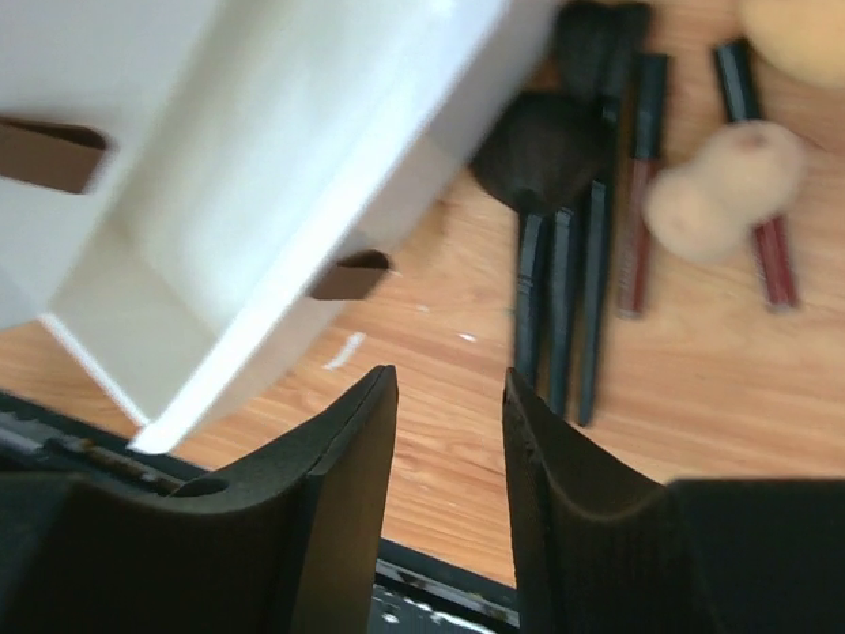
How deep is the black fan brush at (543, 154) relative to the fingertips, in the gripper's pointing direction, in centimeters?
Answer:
11.4 cm
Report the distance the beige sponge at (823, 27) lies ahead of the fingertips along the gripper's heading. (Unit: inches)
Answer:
3.8 in
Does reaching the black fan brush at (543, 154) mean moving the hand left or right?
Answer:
right
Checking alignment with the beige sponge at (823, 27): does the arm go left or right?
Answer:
right
